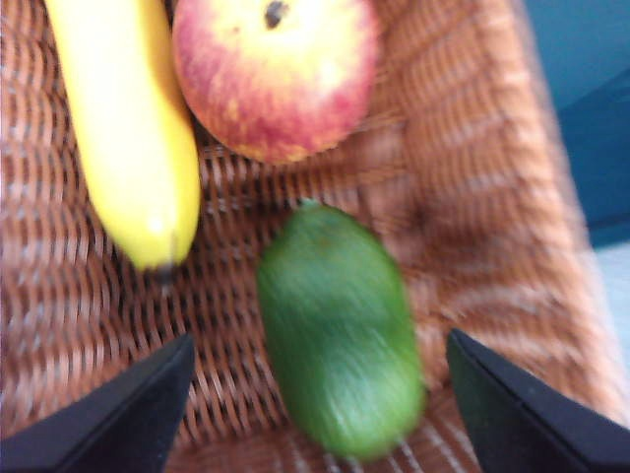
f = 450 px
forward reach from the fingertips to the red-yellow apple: 1.5 inches
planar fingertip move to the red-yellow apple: left by 0.6 inches, then up by 2.7 inches
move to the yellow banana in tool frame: left by 2.6 inches, then up by 2.1 inches, then forward by 2.0 inches
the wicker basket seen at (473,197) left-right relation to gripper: right
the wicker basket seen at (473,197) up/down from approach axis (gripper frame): up by 1.0 inches
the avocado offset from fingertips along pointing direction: 0.5 inches
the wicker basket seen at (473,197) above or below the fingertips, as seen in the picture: above
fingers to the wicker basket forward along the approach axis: 2.2 inches
